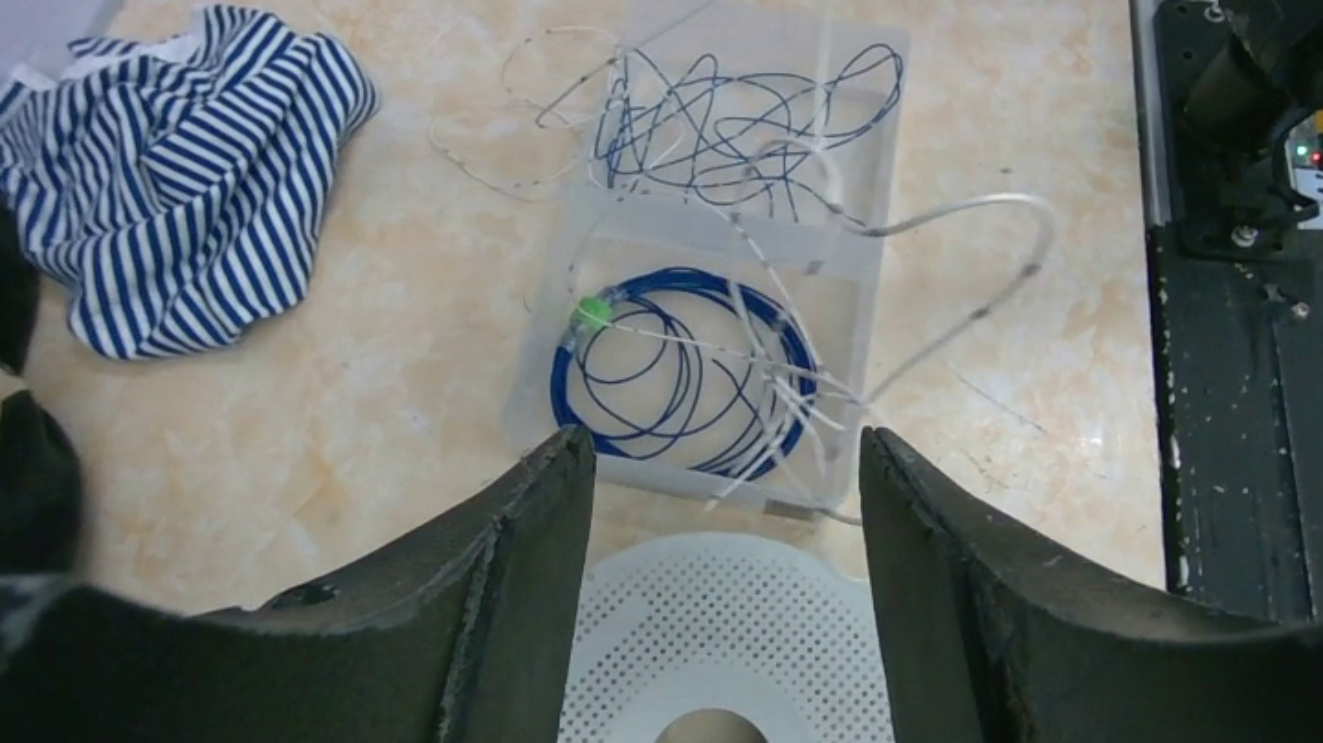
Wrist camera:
Does the blue-striped cloth measure less than 0.1 meters from side to side?
No
